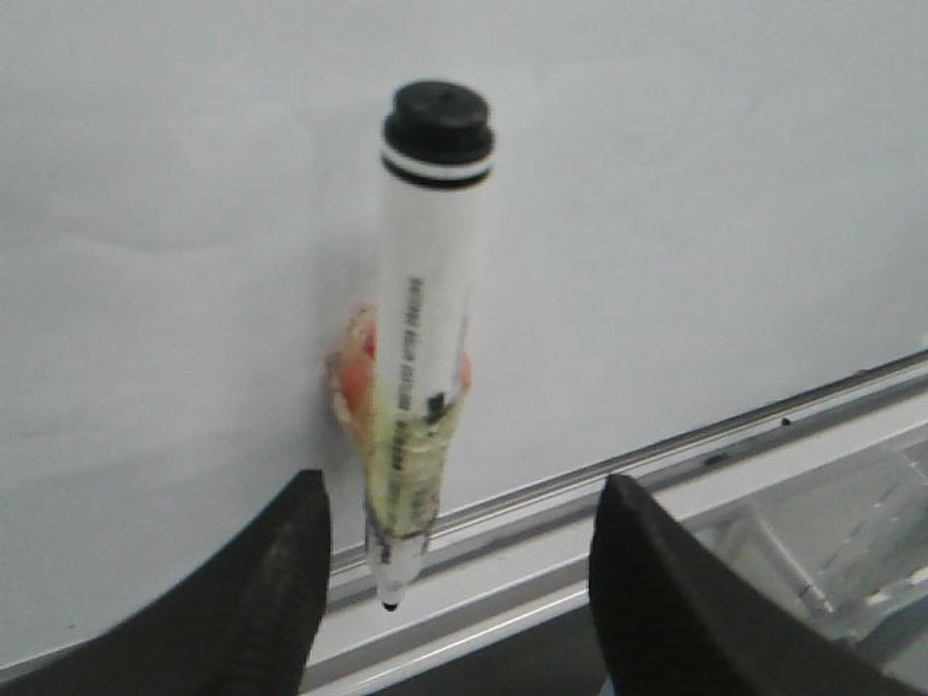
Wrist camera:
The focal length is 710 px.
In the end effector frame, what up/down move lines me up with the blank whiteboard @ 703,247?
2.7 centimetres up.
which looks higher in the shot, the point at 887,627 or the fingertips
The fingertips.
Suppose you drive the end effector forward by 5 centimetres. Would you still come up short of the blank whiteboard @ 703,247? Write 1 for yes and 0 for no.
1
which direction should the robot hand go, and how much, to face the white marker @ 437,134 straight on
0.3 centimetres to the left, 6.1 centimetres up.
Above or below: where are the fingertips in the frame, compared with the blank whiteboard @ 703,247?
Below.
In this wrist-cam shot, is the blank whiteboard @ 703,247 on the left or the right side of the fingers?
Right.
